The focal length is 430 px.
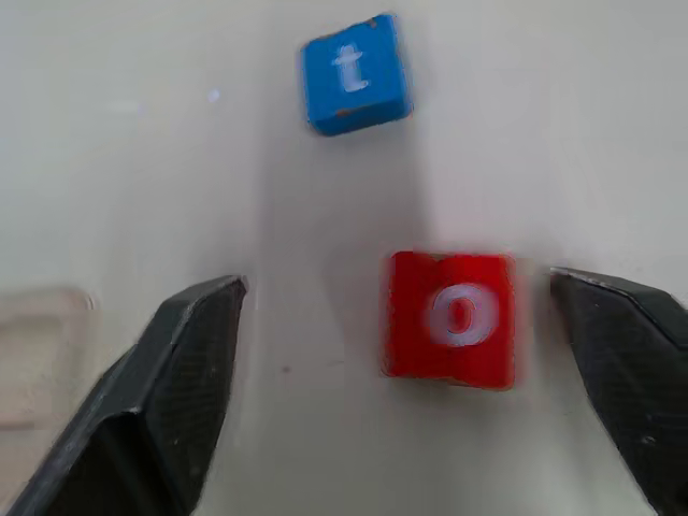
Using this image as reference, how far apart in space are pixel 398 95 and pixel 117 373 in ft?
0.305

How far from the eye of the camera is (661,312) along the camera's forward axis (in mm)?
69

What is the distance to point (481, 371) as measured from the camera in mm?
88

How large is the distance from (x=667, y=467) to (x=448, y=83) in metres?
0.101

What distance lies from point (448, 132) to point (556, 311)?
0.055 meters

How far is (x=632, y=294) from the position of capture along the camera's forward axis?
0.242 ft

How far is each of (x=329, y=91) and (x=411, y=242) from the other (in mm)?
48

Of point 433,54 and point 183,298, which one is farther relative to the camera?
point 433,54

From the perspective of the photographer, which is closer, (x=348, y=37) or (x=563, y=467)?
(x=563, y=467)

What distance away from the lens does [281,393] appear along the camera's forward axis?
0.105m

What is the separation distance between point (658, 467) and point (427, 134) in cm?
8.9

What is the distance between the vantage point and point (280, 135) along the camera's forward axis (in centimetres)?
13.1

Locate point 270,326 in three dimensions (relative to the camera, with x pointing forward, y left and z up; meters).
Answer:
(0.112, 0.018, -0.018)

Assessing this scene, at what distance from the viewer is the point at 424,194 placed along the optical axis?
114mm

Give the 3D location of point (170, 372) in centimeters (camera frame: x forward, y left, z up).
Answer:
(6.4, 2.6, -1.8)

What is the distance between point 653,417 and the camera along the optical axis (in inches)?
2.67

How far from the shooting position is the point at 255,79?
13.9 centimetres

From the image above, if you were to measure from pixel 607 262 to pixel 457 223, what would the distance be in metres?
0.036

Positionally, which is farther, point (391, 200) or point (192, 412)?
point (391, 200)

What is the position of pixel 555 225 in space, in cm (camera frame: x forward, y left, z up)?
(10.4, -5.4, 0.8)

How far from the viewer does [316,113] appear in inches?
4.65
